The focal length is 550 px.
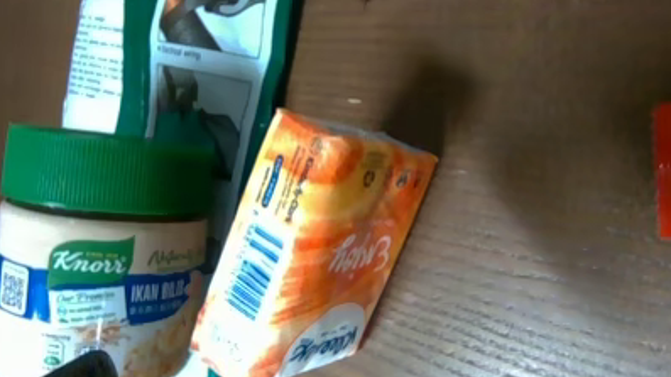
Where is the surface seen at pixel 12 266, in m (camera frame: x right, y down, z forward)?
(-0.099, 0.024, 0.177)

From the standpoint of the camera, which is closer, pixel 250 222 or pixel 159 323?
pixel 250 222

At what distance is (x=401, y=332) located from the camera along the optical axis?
0.583 ft

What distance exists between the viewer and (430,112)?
6.87 inches

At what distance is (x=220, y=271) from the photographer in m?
0.154

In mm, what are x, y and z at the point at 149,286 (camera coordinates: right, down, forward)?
(-59, 32, 181)

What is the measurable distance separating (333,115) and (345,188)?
0.211 feet

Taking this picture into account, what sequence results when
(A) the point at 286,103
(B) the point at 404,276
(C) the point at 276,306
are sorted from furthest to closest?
(A) the point at 286,103 > (B) the point at 404,276 > (C) the point at 276,306

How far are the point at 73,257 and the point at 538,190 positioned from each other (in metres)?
0.140

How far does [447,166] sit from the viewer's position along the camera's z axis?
17.0 centimetres

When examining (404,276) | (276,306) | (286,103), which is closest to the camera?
(276,306)

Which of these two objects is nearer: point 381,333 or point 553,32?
point 553,32

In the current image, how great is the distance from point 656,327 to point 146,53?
0.214 m

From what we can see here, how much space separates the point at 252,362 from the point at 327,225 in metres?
0.042

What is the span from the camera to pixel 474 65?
0.166 metres

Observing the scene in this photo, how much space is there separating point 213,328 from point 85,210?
56mm

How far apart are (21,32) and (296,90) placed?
0.217 m

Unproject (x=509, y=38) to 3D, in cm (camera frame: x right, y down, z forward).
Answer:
(5.2, -4.5, 15.9)

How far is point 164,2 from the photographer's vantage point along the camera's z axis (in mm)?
231

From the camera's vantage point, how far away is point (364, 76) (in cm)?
19.0

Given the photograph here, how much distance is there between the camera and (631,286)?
137 mm

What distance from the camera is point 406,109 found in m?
0.180
